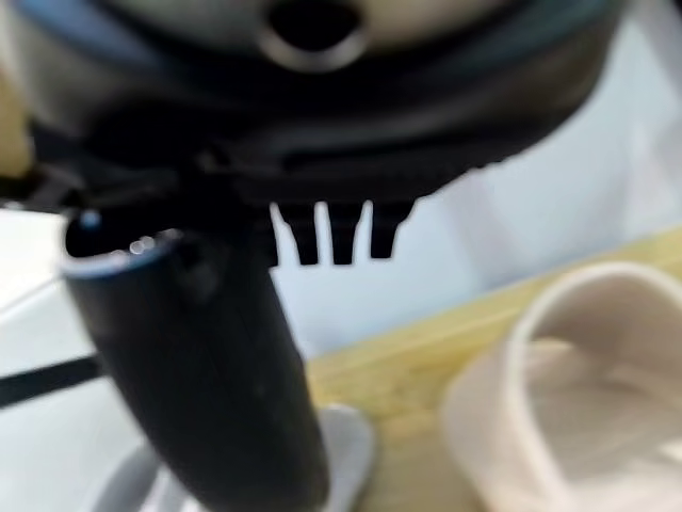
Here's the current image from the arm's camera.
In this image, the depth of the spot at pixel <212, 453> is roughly 7 cm.
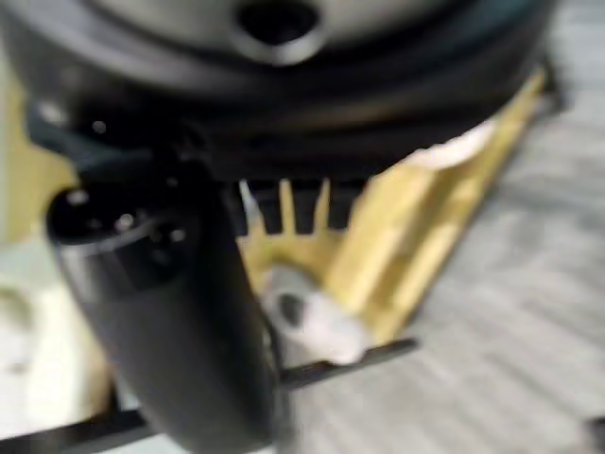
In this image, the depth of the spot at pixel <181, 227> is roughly 5 cm.
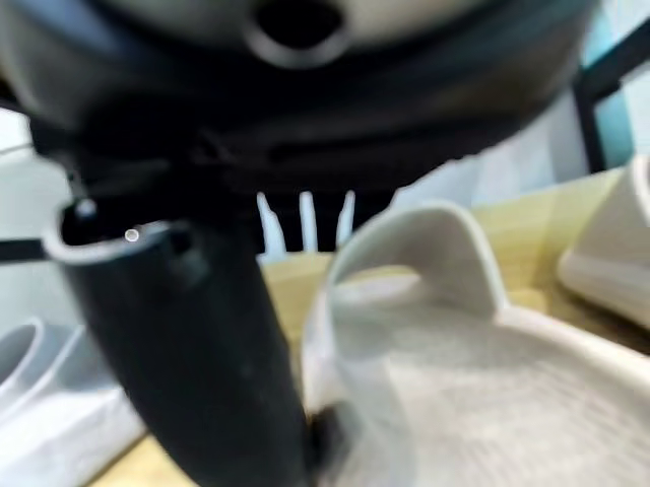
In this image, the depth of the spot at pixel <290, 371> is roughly 8 cm.
